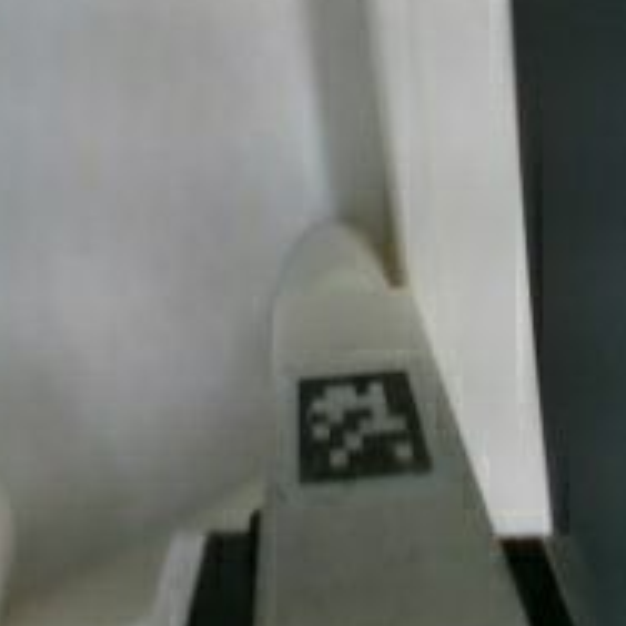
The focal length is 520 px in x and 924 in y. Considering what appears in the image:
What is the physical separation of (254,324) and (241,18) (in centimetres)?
4.7

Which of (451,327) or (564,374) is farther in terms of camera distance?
(564,374)

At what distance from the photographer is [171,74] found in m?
0.135

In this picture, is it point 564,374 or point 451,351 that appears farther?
point 564,374

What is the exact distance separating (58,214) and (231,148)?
0.046 meters

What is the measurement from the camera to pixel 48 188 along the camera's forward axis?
140 millimetres

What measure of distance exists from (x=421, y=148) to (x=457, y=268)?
18 millimetres

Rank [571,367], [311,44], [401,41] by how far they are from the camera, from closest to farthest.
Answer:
[401,41]
[311,44]
[571,367]

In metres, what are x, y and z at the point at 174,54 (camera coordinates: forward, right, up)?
(0.134, -0.035, 0.037)

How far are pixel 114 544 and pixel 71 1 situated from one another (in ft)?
0.285

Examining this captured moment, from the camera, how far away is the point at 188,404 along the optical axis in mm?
153

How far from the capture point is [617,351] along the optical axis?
6.17 inches

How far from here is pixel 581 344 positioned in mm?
156

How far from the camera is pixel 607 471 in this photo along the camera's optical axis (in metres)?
0.165

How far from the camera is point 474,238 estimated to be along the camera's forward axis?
0.118 m

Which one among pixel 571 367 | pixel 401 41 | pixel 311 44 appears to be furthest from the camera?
pixel 571 367

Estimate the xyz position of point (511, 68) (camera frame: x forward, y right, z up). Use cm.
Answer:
(11.1, 4.3, 3.0)

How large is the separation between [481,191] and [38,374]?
0.121m

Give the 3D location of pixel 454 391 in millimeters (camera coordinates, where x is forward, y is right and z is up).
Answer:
(126, 34, -11)

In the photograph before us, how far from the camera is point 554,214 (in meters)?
0.147

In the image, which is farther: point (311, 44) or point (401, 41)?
point (311, 44)

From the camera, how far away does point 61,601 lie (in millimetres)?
155

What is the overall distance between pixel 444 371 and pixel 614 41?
0.235ft
